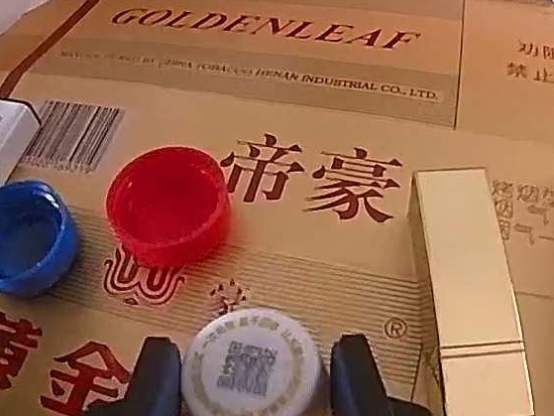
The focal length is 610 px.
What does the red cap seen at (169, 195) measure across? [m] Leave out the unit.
0.030
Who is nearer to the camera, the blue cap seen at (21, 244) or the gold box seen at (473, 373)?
gold box
